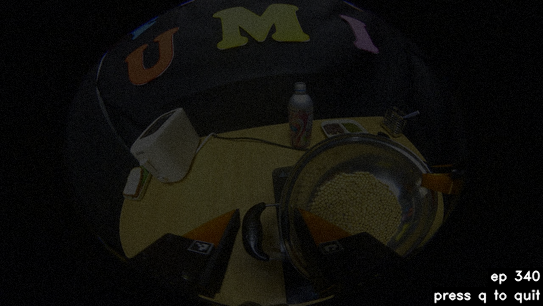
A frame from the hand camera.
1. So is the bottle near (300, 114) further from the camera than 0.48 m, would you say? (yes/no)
no
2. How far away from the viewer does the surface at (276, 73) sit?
approx. 0.400 m
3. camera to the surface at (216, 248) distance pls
approx. 0.067 m
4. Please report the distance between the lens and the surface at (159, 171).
approx. 0.265 m
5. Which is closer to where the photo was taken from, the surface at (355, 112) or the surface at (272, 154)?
the surface at (272, 154)
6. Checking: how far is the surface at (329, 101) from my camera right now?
approx. 0.498 m
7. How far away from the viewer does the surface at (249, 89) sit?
approx. 0.435 m
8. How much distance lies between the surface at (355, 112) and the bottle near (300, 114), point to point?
approx. 0.457 m
